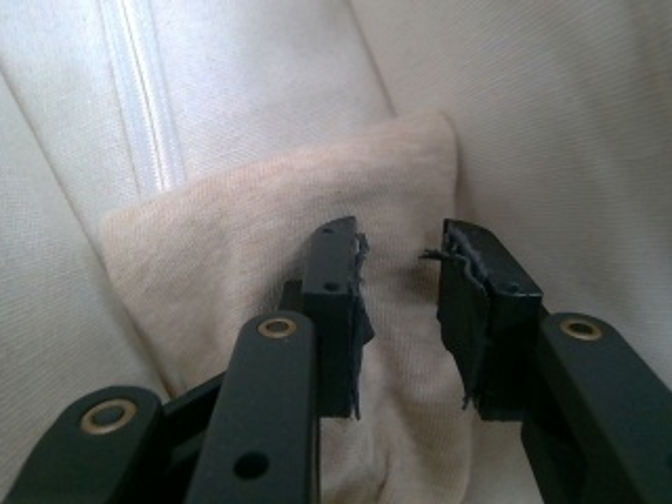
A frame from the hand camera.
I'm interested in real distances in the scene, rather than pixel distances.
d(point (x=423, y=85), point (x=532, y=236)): 0.05 metres
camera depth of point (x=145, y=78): 0.13 metres
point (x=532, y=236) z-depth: 0.09 metres
